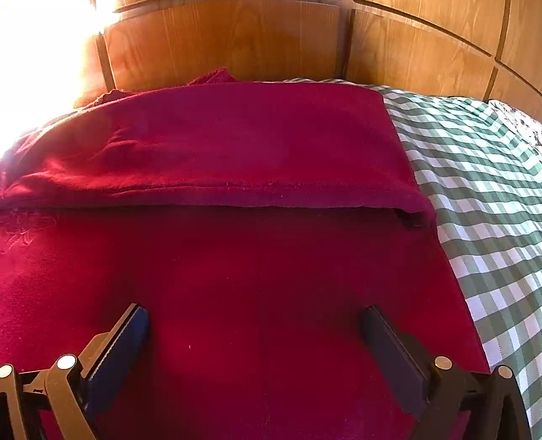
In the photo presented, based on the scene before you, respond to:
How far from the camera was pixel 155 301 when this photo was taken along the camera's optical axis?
103 mm

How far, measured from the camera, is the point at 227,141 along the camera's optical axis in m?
0.17

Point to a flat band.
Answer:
(235, 142)

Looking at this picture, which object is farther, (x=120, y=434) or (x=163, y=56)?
(x=163, y=56)

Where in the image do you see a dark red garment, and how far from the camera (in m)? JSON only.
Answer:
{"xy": [213, 259], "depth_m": 0.121}

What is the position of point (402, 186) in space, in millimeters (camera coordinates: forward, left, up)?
(142, -78, 21)

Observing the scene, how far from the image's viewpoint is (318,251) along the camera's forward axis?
128mm

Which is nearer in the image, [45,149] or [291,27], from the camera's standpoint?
[45,149]

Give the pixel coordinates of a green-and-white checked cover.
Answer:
[508, 217]

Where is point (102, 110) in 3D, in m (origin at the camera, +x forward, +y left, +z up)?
(0.174, 0.140, 0.097)

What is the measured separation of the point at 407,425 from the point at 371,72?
481mm

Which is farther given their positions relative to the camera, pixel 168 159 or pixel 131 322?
pixel 168 159

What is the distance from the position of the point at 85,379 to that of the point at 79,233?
104mm

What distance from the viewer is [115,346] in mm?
69

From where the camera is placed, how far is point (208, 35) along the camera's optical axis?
12.54 inches

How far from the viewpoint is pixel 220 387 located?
0.265 ft

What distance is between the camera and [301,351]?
94mm

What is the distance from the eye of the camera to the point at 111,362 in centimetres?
6.4

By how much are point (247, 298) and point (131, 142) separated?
137 mm

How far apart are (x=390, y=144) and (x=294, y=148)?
0.246ft
